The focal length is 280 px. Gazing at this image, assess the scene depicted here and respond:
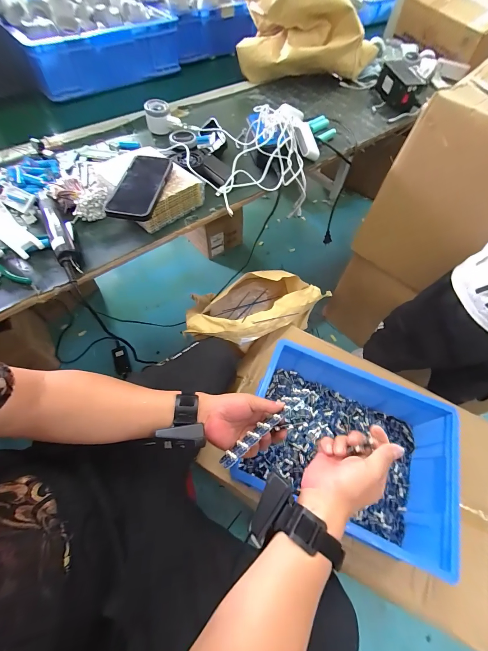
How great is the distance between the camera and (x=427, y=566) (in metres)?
0.456

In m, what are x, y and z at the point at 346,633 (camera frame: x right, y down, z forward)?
(0.158, 0.477, 0.431)

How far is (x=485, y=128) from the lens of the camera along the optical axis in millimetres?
550

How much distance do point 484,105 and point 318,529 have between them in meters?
0.961

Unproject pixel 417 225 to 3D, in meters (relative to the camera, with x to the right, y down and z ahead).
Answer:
(0.467, -0.269, 0.748)

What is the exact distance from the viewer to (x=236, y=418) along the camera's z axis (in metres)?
0.444

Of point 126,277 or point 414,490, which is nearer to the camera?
point 414,490

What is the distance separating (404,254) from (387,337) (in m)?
0.248

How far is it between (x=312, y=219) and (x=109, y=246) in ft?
4.481

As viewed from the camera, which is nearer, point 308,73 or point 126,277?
point 308,73

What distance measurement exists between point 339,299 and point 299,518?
105.4cm

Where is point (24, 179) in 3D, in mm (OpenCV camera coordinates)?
(-435, -290, 553)

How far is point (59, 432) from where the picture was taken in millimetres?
370

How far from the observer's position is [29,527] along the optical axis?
273 mm

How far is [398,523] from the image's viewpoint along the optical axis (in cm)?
57.7

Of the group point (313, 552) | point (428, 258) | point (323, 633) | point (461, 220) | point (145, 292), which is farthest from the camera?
point (145, 292)

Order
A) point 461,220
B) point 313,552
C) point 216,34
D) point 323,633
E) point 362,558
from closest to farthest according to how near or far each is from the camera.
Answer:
1. point 313,552
2. point 323,633
3. point 362,558
4. point 461,220
5. point 216,34

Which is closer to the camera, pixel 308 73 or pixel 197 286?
pixel 308 73

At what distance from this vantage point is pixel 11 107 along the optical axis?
730mm

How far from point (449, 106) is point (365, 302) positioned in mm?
723

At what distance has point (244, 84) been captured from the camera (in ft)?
2.802

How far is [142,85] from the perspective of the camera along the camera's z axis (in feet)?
2.672

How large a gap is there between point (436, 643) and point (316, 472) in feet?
3.005
